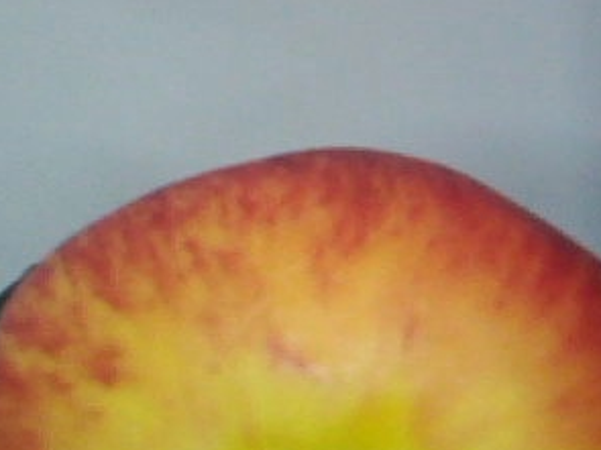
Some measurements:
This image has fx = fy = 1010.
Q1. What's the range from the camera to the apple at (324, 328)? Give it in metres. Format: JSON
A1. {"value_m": 0.081}

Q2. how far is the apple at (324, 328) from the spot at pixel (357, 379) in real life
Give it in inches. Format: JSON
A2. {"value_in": 0.2}

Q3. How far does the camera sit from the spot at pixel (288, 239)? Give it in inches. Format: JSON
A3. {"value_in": 3.3}

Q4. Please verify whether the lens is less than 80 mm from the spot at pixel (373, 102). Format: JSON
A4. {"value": false}

